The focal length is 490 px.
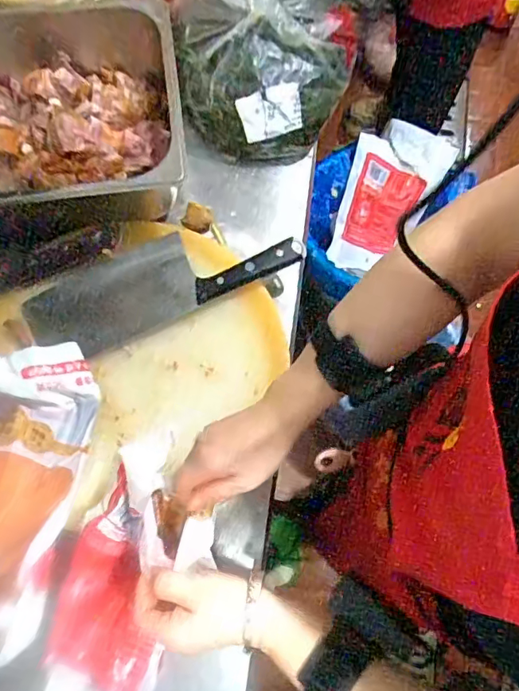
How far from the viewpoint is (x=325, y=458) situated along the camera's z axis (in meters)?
0.625

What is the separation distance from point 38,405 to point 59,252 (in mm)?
182

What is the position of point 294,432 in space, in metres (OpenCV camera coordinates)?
(0.030, 0.075, 0.401)

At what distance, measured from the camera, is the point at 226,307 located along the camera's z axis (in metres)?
0.570

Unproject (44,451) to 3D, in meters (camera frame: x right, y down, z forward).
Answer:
(-0.211, 0.108, 0.492)

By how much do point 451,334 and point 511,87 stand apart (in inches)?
70.72

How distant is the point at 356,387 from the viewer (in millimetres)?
391

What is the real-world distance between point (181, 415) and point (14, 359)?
6.74 inches

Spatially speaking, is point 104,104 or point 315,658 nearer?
point 315,658

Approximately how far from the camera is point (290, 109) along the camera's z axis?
626 mm

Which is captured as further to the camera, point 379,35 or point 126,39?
point 379,35

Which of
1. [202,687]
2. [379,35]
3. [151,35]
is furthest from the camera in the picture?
[379,35]

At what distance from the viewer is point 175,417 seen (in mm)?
547

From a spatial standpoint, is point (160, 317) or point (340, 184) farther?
point (340, 184)

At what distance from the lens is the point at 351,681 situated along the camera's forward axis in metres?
0.316

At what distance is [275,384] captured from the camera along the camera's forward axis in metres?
0.414

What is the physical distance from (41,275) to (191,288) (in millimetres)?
169

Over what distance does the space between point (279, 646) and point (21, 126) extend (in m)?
0.646

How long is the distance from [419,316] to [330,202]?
860 mm

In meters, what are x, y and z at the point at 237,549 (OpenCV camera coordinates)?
(-0.023, 0.229, 0.524)

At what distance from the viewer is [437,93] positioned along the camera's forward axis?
63.51 inches

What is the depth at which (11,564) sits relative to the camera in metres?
0.478

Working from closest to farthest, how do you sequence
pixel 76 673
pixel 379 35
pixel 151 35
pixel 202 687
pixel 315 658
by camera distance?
pixel 315 658 < pixel 76 673 < pixel 202 687 < pixel 151 35 < pixel 379 35
